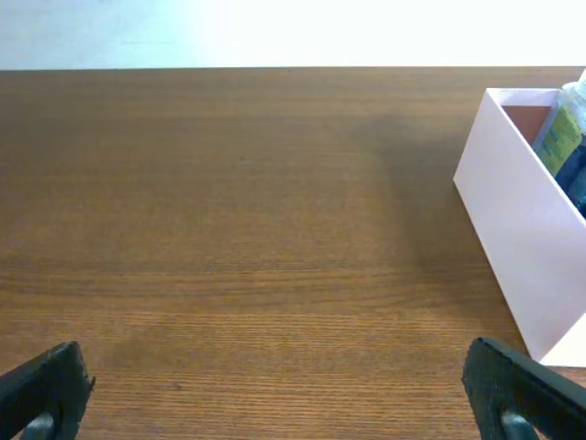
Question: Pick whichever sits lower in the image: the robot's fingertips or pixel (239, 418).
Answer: pixel (239, 418)

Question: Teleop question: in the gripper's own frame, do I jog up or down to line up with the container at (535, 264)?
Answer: down

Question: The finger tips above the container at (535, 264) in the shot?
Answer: no

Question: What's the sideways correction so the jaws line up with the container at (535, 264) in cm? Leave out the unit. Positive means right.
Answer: +16

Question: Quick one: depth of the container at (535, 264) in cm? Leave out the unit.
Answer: 25

